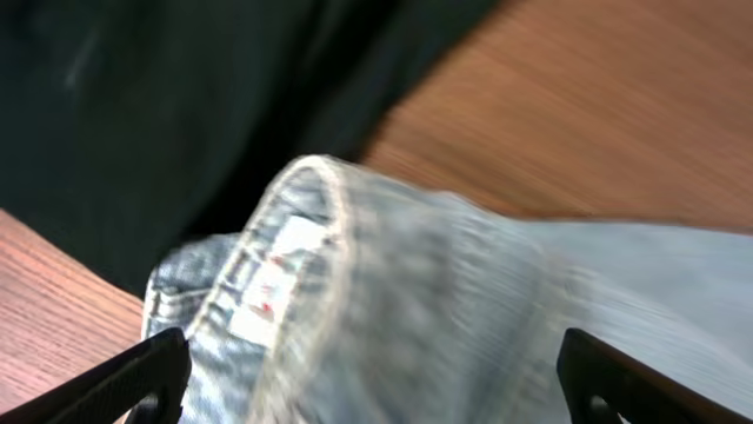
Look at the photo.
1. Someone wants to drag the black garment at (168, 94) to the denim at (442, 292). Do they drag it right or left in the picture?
Right.
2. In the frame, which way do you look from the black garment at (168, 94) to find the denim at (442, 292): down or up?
Down.
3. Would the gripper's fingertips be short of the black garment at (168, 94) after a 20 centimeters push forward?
No.
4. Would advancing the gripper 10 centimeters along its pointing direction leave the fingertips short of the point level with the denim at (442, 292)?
No.
